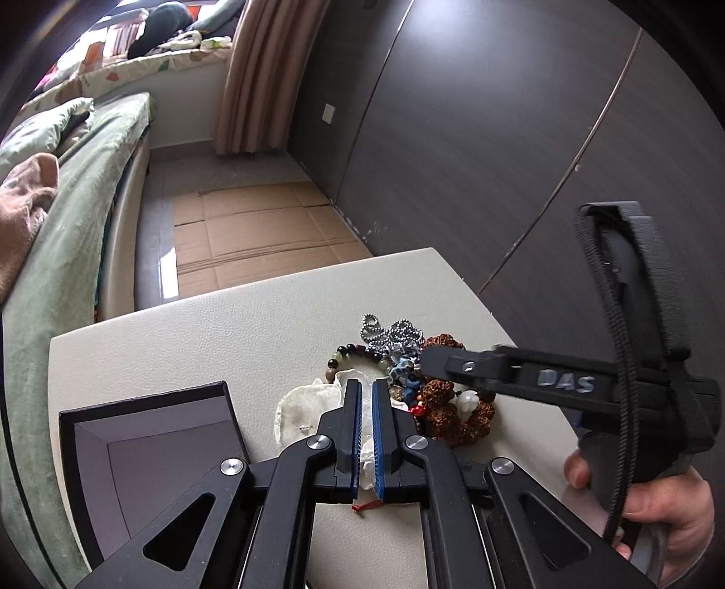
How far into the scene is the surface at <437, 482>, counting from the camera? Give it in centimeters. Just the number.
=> 6.3
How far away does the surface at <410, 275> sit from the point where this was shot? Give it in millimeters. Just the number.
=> 296
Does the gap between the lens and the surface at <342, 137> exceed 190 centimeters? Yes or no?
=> no
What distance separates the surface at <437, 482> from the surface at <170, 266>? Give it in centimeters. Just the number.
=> 92.8
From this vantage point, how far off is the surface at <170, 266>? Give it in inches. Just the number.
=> 28.1
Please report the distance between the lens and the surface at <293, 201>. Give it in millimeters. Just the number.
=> 1103
